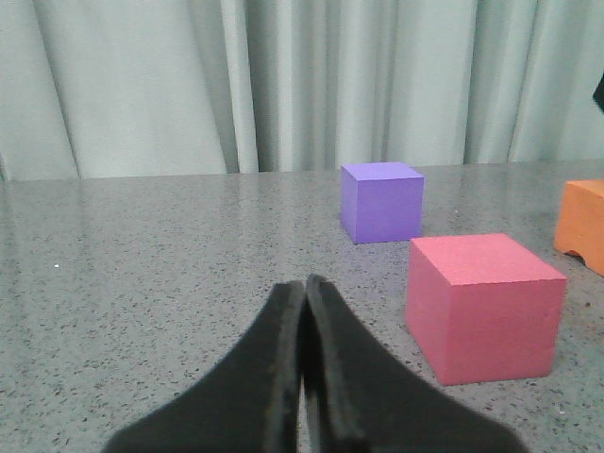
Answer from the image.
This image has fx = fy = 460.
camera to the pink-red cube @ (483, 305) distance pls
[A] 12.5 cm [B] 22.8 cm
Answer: B
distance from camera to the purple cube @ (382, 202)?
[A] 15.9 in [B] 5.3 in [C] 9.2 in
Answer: A
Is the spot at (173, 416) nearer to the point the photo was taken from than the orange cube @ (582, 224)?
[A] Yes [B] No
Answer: A
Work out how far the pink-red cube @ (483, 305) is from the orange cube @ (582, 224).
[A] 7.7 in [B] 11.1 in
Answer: A
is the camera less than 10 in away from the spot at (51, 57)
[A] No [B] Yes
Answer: A
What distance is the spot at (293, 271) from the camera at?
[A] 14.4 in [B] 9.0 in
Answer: A
